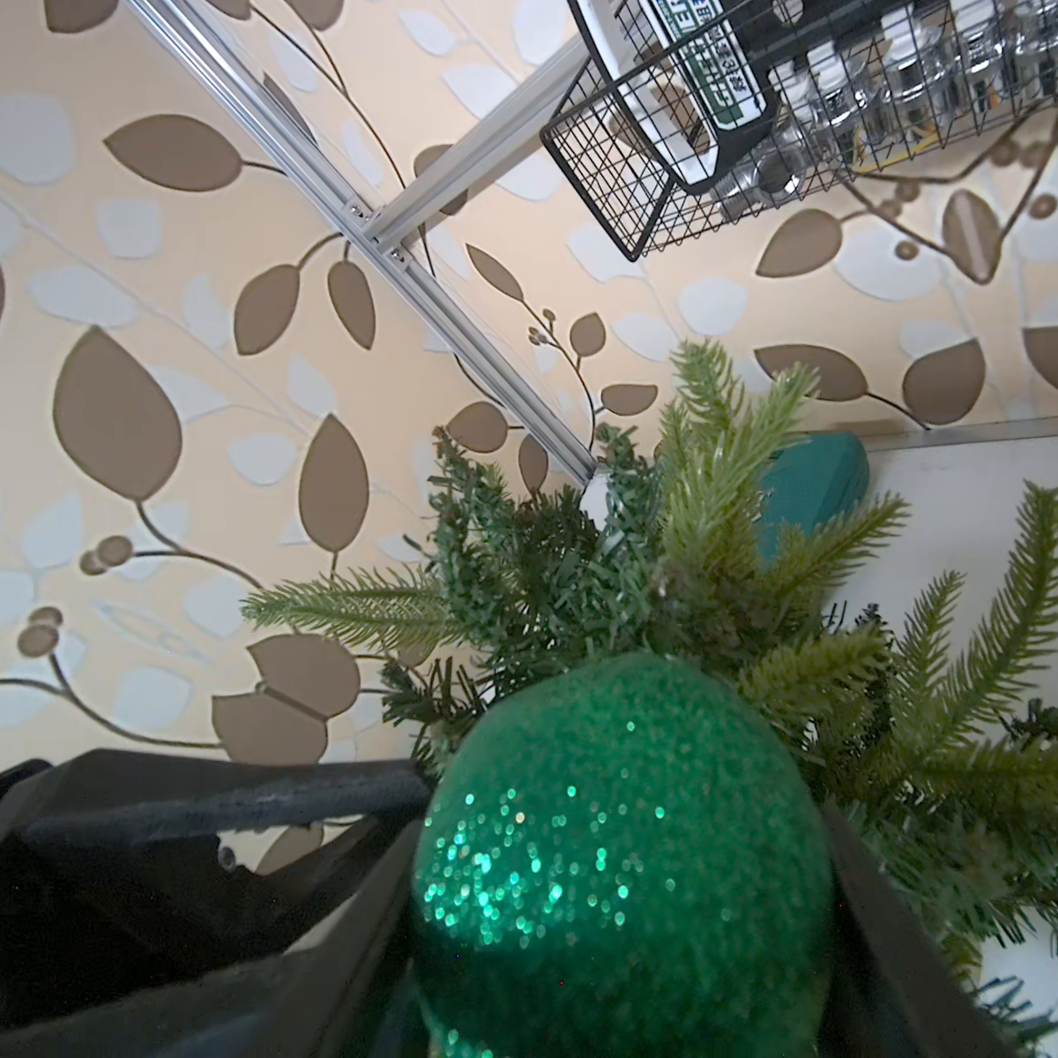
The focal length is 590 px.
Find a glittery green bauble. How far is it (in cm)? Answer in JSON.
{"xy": [625, 883], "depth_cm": 6.6}
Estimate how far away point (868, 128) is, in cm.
27.1
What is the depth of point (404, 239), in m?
0.714
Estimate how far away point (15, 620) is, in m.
0.524
